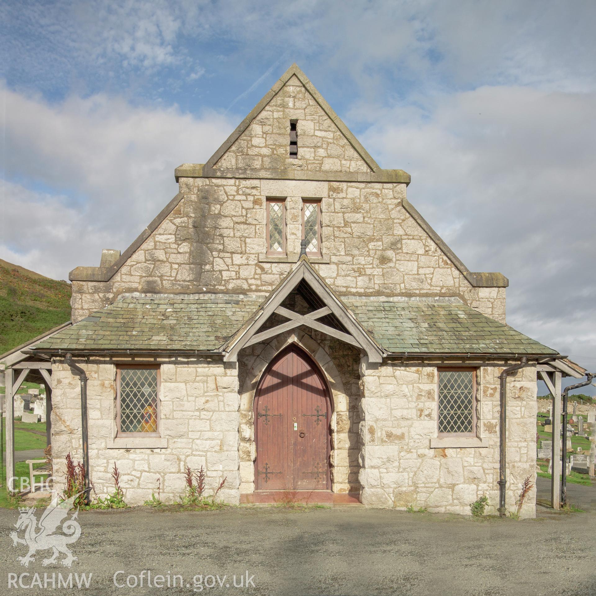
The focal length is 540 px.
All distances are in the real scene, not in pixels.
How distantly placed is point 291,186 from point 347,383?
4.35 m

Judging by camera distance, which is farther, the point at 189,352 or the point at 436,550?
the point at 189,352

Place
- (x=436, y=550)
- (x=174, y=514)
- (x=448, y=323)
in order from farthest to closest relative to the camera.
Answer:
(x=448, y=323)
(x=174, y=514)
(x=436, y=550)

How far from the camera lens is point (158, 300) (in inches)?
436

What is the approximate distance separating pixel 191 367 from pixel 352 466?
151 inches

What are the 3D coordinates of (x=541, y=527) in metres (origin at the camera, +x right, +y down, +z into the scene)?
(4.14, 3.91, 9.18)

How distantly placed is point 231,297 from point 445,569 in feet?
21.4

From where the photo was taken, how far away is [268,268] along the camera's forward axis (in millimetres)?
11398

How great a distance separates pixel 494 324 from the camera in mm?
11195

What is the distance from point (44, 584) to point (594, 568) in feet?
21.6

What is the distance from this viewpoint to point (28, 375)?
14.0m

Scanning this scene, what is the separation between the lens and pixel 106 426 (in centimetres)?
983

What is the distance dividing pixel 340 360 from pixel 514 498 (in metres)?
4.18

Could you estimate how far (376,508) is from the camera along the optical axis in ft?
32.3

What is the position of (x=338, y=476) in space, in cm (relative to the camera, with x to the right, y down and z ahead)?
(82, 360, 1088)

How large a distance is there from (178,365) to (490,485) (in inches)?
248

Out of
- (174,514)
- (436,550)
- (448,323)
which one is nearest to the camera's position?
(436,550)

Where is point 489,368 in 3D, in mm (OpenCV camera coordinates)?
(3699, 1359, 10445)

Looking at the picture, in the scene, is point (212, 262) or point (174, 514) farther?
point (212, 262)

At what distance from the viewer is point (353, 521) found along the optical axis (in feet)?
29.0

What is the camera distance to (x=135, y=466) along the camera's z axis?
9789 mm

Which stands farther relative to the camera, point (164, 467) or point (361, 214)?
point (361, 214)

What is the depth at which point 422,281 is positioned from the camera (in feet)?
38.4
